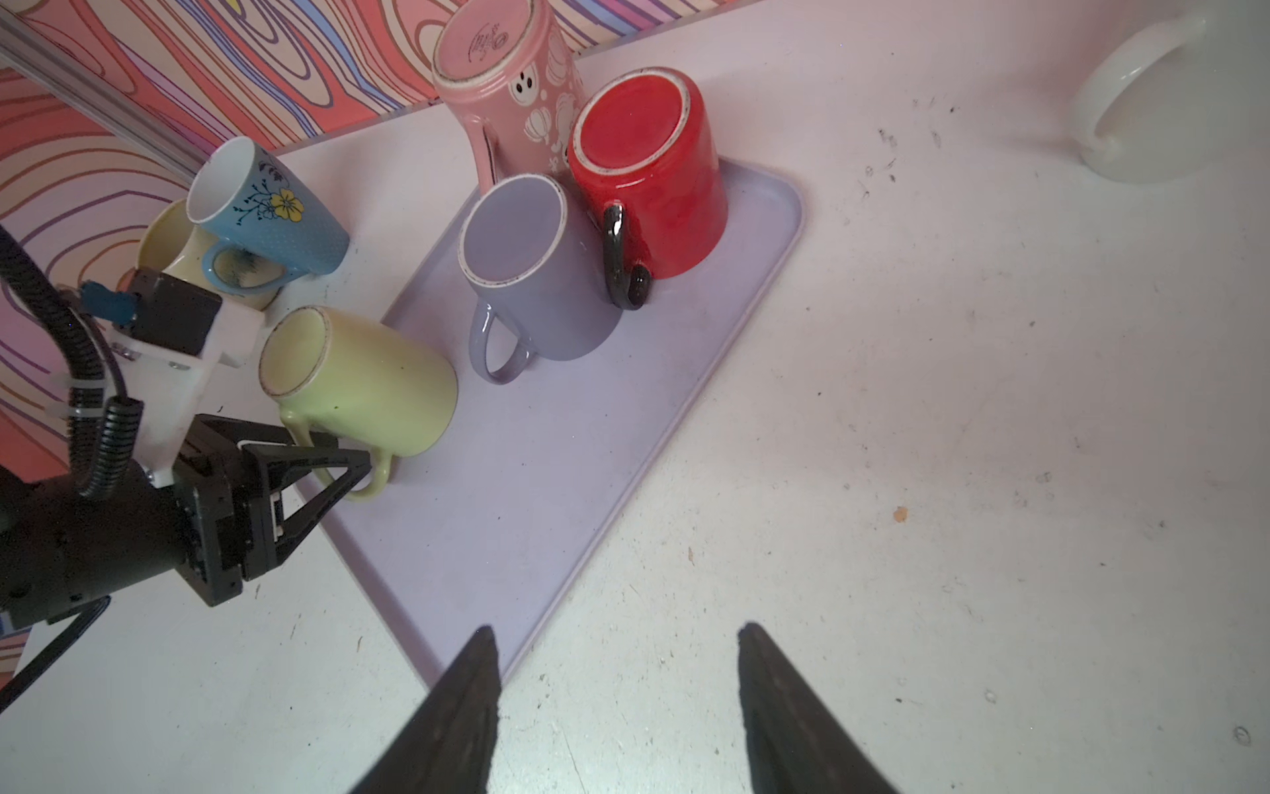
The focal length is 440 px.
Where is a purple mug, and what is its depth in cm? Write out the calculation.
Location: (531, 249)
Opposite edges: (474, 289), (602, 253)
Size in the image = √((602 - 474)² + (289 - 253)²) = 133 px
True size ≈ 7.7 cm
Depth = focal length × true size / size in the image = 440 × 7.7 / 133 = 25.5 cm
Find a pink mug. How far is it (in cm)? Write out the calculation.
Location: (505, 75)
Opposite edges: (457, 116), (574, 66)
Size in the image = √((574 - 457)² + (116 - 66)²) = 127 px
True size ≈ 8.0 cm
Depth = focal length × true size / size in the image = 440 × 8.0 / 127 = 27.7 cm
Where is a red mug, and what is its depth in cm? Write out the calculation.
Location: (641, 144)
Opposite edges: (589, 204), (717, 163)
Size in the image = √((717 - 589)² + (204 - 163)²) = 134 px
True size ≈ 7.9 cm
Depth = focal length × true size / size in the image = 440 × 7.9 / 134 = 25.9 cm
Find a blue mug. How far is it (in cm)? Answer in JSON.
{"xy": [249, 200], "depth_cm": 36.7}
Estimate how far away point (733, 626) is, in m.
0.237
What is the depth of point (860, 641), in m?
0.217
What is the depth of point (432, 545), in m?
0.315
